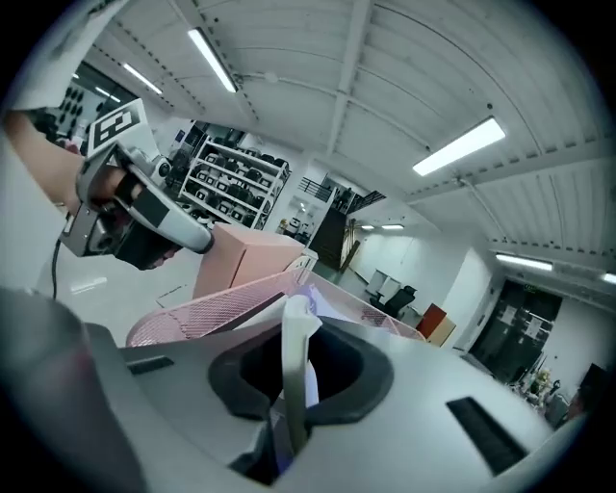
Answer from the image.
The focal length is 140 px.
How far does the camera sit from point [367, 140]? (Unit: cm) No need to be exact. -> That's 202 centimeters.
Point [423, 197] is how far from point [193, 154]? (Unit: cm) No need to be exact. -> Somewhere around 812 centimeters.
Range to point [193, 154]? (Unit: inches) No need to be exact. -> I'd estimate 187 inches.
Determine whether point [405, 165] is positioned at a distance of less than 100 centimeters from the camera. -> No
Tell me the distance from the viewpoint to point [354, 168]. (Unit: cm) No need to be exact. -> Around 288 centimeters.
